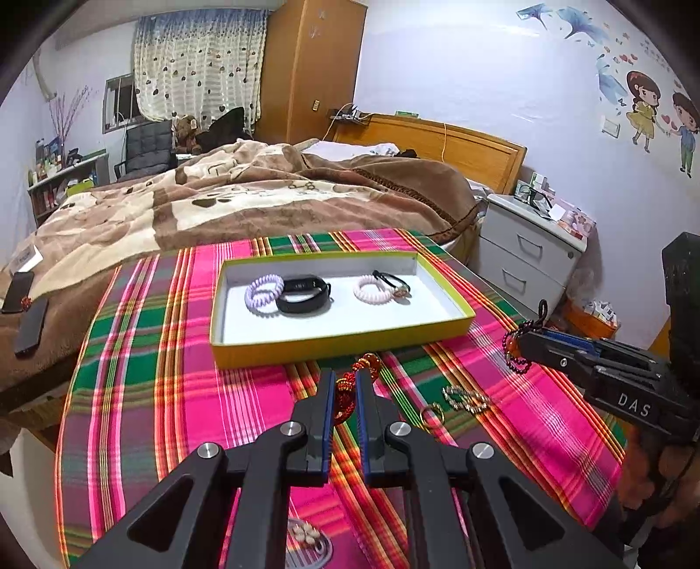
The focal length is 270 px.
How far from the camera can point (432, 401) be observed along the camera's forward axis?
22.8cm

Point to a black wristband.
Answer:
(303, 294)

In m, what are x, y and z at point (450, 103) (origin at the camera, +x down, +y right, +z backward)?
(-1.186, 0.604, -1.152)

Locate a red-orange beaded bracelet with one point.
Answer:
(349, 381)

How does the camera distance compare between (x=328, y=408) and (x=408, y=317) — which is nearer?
(x=328, y=408)

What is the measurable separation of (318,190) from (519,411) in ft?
3.129

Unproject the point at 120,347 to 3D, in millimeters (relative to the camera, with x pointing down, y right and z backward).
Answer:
(45, -248, -213)

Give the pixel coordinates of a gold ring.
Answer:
(431, 414)

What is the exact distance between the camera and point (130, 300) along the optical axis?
0.271 m

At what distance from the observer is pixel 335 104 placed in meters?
1.691

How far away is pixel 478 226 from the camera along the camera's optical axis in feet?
2.882

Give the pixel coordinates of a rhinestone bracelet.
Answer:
(466, 398)

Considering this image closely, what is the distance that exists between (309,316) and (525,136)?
1.403 m

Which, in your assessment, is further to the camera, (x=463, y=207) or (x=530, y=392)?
(x=463, y=207)

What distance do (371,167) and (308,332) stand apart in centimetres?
95.6

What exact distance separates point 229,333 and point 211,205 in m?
0.605

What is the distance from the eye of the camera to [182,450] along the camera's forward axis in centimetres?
15.5

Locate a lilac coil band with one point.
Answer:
[263,292]

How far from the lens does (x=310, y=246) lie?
436 millimetres

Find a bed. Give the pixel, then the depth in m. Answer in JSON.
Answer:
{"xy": [245, 197], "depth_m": 0.754}

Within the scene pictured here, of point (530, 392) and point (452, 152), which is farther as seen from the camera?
point (452, 152)

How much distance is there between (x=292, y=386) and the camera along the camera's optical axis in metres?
0.224

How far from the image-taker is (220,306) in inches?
10.74
